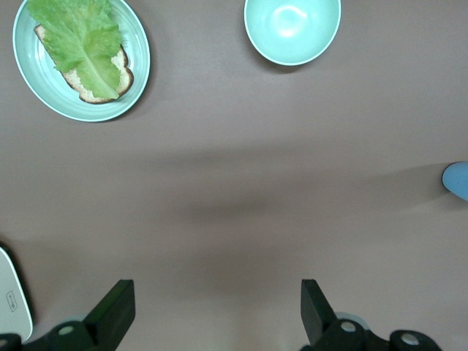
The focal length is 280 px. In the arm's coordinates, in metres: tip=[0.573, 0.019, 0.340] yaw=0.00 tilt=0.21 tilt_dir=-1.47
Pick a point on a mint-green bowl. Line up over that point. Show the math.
Mint-green bowl: at (292, 29)
Going straight down, the gripper lands at: (225, 156)
Offset right in the picture ≈ 0.109 m
Offset up in the picture ≈ 0.199 m
Picture right, in the arm's axes = (cos(yaw), sin(yaw)) = (cos(0.00), sin(0.00)) = (1.000, 0.000)
Picture up, in the arm's axes = (-sin(yaw), cos(yaw)) = (0.000, 1.000)
Move = offset right × picture right + offset up × picture up = 0.109 × (1.000, 0.000) + 0.199 × (0.000, 1.000) = (0.109, 0.199) m
Goal = tip + move = (0.573, 0.019) + (0.109, 0.199) = (0.682, 0.218) m
Length of the move = √(0.109² + 0.199²) = 0.227 m
Lined up already (within 0.02 m)? 0.227 ≥ 0.02, so no
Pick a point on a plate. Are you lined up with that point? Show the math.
Plate: at (139, 51)
Going straight down, the gripper lands at: (225, 156)
Offset right in the picture ≈ -0.129 m
Offset up in the picture ≈ 0.172 m
Picture right, in the arm's axes = (cos(yaw), sin(yaw)) = (cos(0.00), sin(0.00)) = (1.000, 0.000)
Picture up, in the arm's axes = (-sin(yaw), cos(yaw)) = (0.000, 1.000)
Move = offset right × picture right + offset up × picture up = -0.129 × (1.000, 0.000) + 0.172 × (0.000, 1.000) = (-0.129, 0.172) m
Goal = tip + move = (0.573, 0.019) + (-0.129, 0.172) = (0.444, 0.191) m
Length of the move = √((-0.129)² + 0.172²) = 0.215 m
Lined up (within 0.02 m)? 0.215 ≥ 0.02, so no
